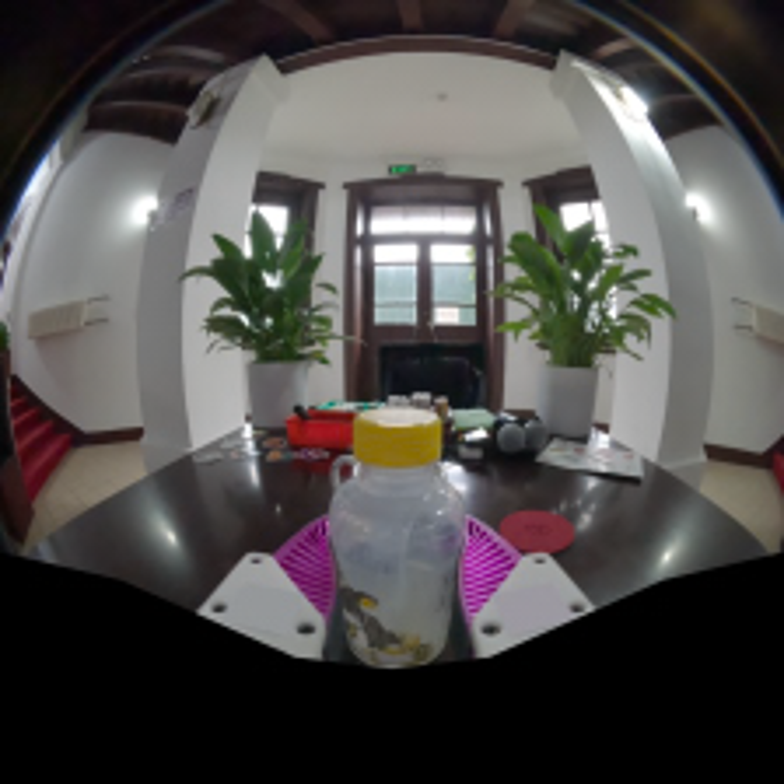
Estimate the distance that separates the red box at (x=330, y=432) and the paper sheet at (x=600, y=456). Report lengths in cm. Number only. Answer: 51.9
